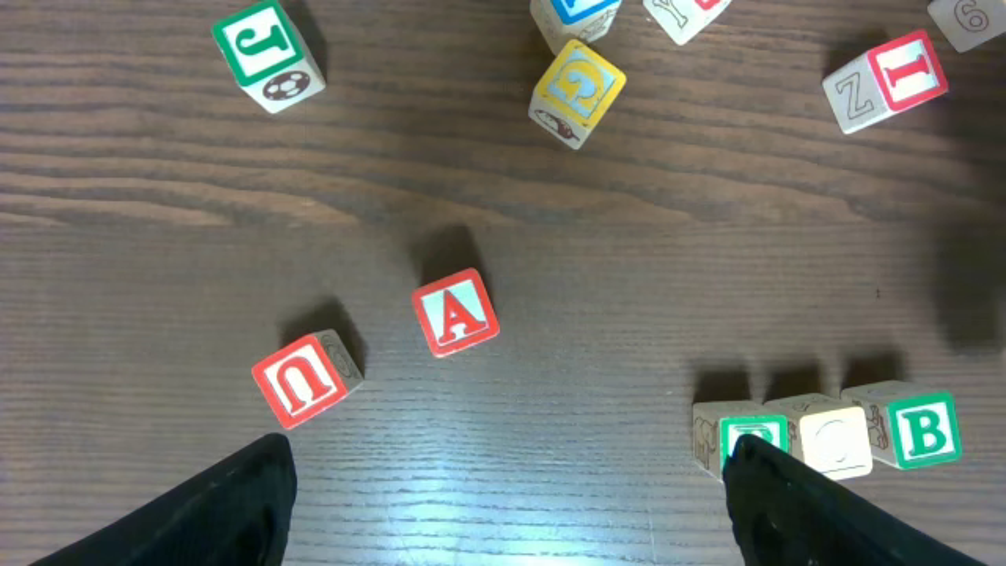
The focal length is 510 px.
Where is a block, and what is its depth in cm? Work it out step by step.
Location: (260, 41)
Edge pixels: (235, 74), (301, 39)
Apparent size = √((301 - 235)² + (74 - 39)²) = 75 px
Physical size ≈ 3.1 cm
Distance = focal length · physical size / apparent size = 510 · 3.1 / 75 = 21.1 cm
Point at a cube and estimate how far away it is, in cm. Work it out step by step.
Location: (892, 77)
Edge pixels: (871, 51), (897, 112)
Apparent size = √((897 - 871)² + (112 - 51)²) = 66 px
Physical size ≈ 2.9 cm
Distance = focal length · physical size / apparent size = 510 · 2.9 / 66 = 22.4 cm
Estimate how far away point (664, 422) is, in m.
0.247
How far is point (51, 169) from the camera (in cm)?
23.6
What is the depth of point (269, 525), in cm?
8.6
